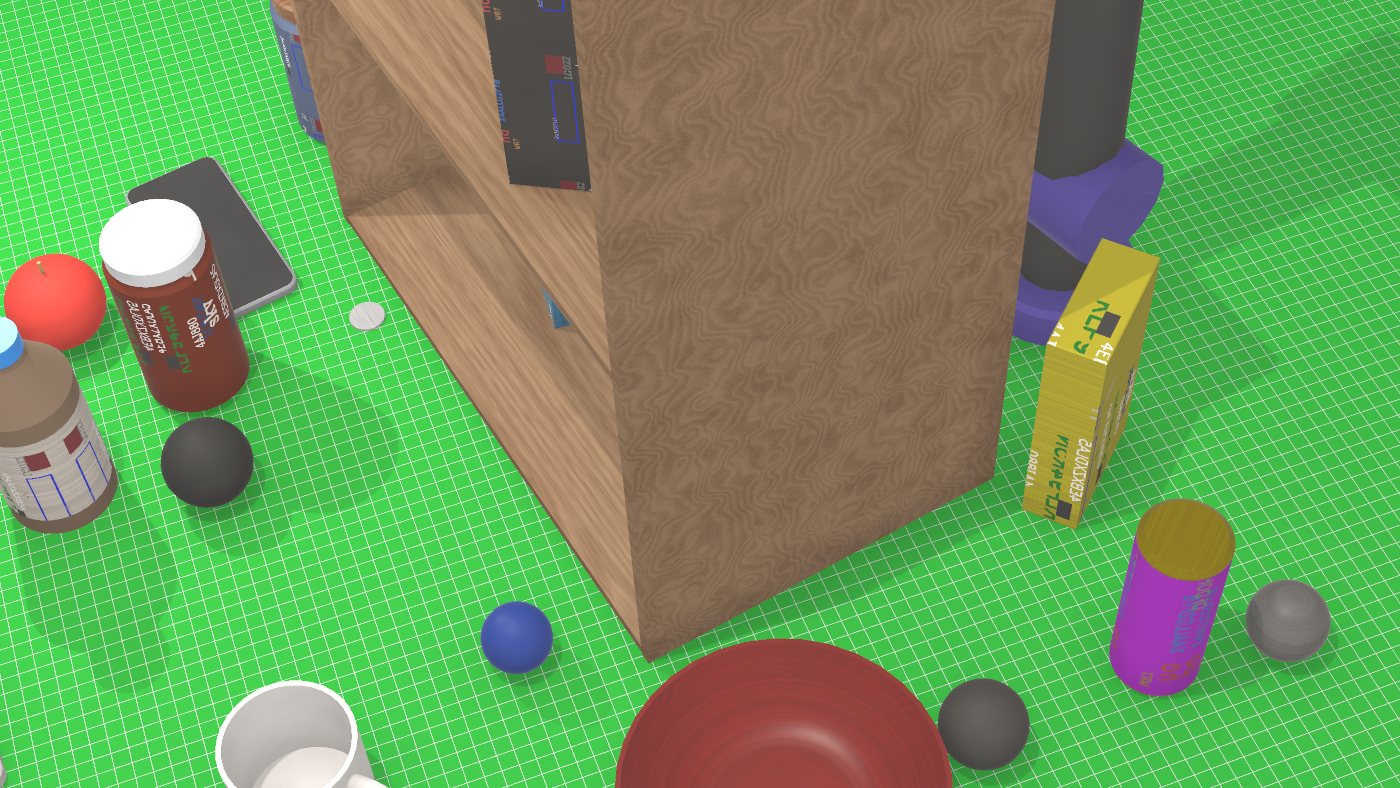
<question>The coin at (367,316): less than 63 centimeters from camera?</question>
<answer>no</answer>
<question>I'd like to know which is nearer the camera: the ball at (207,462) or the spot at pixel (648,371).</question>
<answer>the spot at pixel (648,371)</answer>
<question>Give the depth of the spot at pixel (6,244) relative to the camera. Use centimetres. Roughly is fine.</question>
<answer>approximately 150 centimeters</answer>
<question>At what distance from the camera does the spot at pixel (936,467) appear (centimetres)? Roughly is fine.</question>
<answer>approximately 130 centimeters</answer>
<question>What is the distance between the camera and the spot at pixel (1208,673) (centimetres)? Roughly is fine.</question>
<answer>approximately 126 centimeters</answer>
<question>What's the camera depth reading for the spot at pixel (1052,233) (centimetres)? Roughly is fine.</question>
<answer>approximately 133 centimeters</answer>
